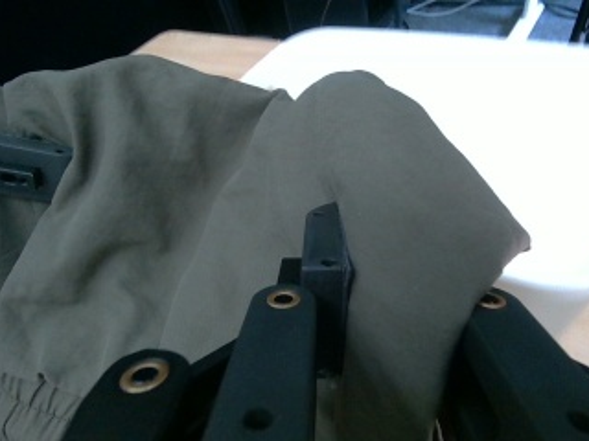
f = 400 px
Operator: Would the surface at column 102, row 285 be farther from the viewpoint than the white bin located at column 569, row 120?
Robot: No
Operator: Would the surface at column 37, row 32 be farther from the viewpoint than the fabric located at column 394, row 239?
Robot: Yes
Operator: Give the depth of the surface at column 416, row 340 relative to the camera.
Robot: Approx. 6.9 cm
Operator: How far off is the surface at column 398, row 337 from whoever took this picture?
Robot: Approx. 7.1 cm
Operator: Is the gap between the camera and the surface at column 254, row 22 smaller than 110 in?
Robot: Yes
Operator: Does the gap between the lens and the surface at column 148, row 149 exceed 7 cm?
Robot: Yes
